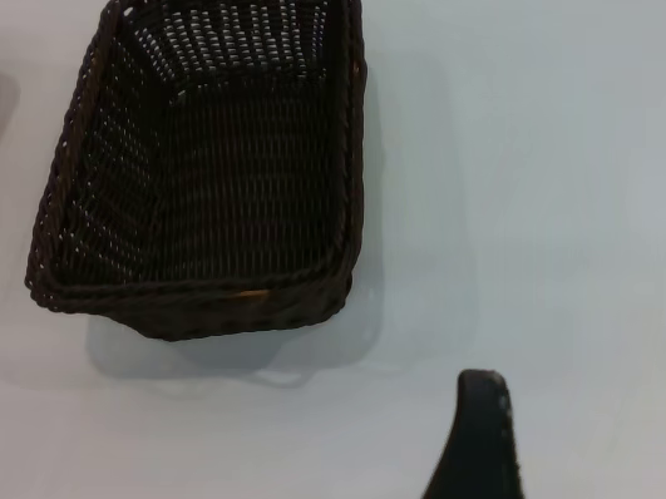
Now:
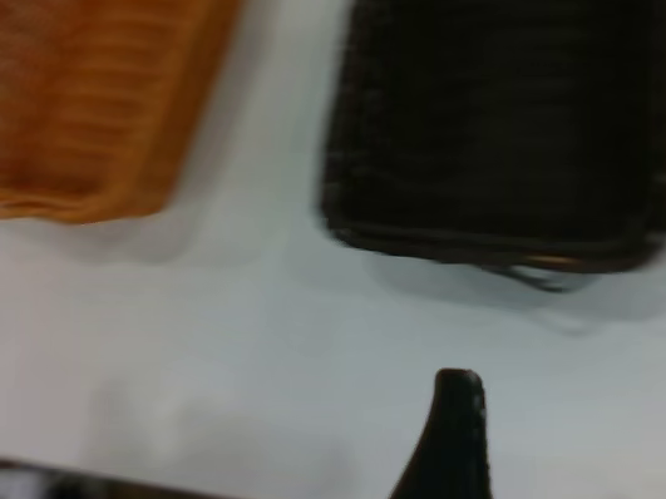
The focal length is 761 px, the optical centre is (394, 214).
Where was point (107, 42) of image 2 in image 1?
out of view
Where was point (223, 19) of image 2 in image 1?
out of view
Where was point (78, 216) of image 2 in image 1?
out of view
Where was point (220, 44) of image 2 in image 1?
out of view
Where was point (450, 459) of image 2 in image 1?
on the gripper
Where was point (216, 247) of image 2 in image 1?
out of view
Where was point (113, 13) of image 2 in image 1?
out of view
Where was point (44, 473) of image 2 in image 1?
out of view
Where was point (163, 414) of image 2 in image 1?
out of view
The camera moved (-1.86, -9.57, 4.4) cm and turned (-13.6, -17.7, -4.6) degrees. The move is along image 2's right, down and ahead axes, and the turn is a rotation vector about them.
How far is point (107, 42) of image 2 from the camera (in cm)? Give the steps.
Same point in image 1: out of view, so can't triangulate
Depth ≈ 69.5 cm
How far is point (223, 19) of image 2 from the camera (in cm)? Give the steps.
Same point in image 1: out of view, so can't triangulate
Depth ≈ 63.4 cm
